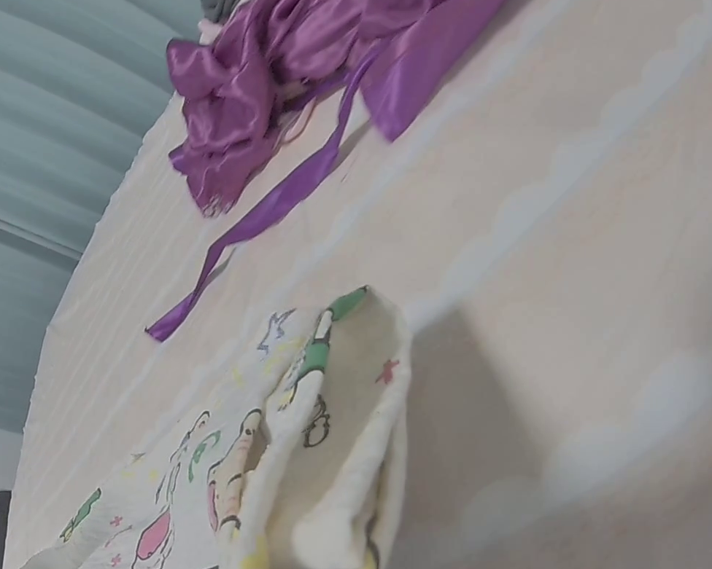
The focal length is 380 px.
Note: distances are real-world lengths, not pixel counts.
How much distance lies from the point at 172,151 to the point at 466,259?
14.22 inches

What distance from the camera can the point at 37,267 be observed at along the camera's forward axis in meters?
1.345

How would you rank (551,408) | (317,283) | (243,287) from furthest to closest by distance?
1. (243,287)
2. (317,283)
3. (551,408)

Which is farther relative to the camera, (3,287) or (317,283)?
(3,287)

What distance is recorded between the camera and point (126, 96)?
47.58 inches

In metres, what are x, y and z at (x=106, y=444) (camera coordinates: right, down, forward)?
(-0.251, 0.159, 0.304)

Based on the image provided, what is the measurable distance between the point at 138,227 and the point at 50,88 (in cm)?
106.2

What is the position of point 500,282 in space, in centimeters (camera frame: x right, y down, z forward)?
(5.1, -0.2, 13.8)

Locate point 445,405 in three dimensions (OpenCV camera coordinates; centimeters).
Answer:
(3.2, 4.0, 12.8)

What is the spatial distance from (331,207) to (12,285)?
1908 millimetres

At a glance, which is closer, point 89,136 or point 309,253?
point 309,253

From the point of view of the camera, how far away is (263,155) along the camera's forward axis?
0.304 meters

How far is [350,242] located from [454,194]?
56 millimetres

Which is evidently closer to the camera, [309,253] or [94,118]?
[309,253]

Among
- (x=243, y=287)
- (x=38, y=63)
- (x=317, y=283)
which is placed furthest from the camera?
(x=38, y=63)

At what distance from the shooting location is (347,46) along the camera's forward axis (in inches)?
9.83

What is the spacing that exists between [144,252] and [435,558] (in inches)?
20.26

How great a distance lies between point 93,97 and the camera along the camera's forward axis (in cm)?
115.1

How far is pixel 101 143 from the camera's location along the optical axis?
1251mm

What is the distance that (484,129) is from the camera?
175mm

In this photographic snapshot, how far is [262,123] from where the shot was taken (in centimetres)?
27.8

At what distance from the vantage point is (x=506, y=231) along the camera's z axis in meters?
0.146

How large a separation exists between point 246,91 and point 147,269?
0.274 meters
